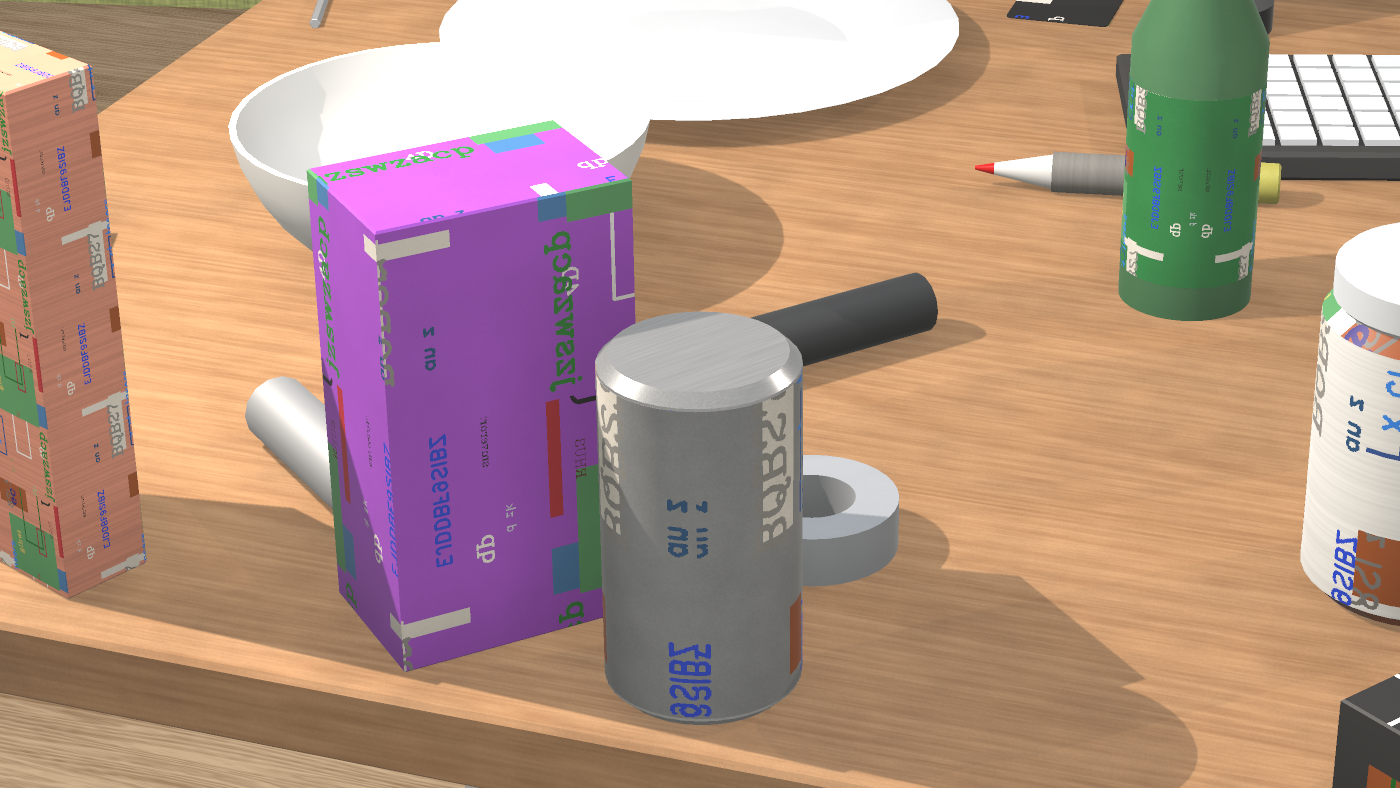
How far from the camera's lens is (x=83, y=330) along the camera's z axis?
1.035 m

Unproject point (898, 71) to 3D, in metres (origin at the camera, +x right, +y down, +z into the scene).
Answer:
(0.097, -0.158, 1.481)

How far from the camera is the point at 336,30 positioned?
1.585 meters

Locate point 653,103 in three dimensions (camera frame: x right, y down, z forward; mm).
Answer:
(-22, -140, 1458)

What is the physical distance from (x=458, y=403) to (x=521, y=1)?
0.635m

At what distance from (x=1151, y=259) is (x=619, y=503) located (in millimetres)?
370

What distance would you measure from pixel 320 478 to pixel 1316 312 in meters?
0.430

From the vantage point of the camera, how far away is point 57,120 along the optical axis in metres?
1.000

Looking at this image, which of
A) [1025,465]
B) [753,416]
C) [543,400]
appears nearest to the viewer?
[753,416]

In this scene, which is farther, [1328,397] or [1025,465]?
[1025,465]

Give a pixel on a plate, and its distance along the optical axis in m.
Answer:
(728, 47), 1.543 m

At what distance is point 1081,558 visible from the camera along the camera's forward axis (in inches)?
42.66

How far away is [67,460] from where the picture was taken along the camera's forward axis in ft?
3.435

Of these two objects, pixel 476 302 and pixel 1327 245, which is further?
pixel 1327 245

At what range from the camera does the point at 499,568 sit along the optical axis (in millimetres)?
1021

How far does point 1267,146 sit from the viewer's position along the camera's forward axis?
138.9 centimetres

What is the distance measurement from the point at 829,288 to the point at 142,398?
293mm

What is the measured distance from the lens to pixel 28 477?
1.056m
